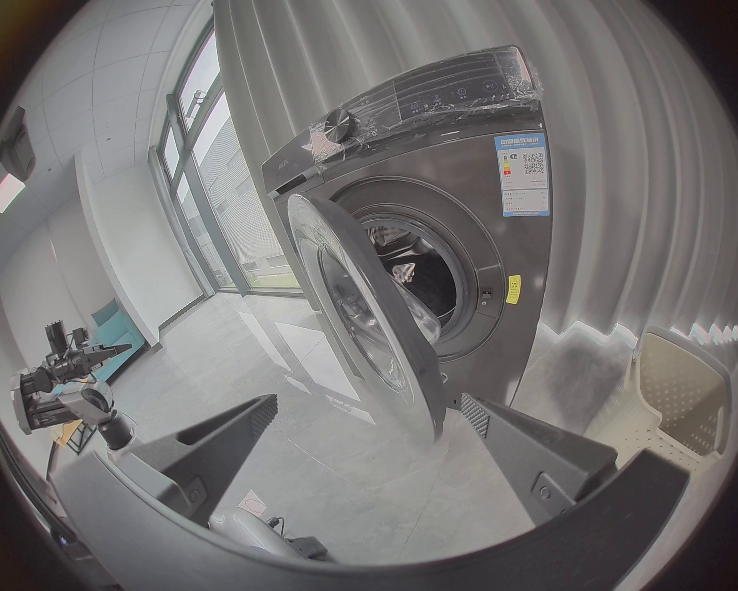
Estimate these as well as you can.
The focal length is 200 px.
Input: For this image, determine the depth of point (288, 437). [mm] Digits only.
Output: 637
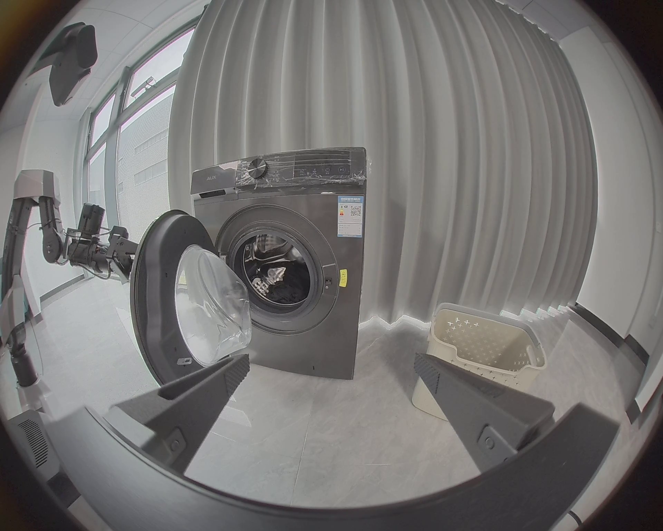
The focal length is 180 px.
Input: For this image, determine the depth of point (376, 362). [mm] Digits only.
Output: 772
